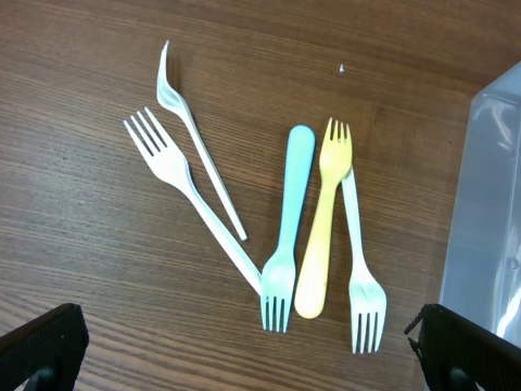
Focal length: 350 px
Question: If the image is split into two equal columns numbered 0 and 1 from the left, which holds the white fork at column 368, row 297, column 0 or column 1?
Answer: column 1

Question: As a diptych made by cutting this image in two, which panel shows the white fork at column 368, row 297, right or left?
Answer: right

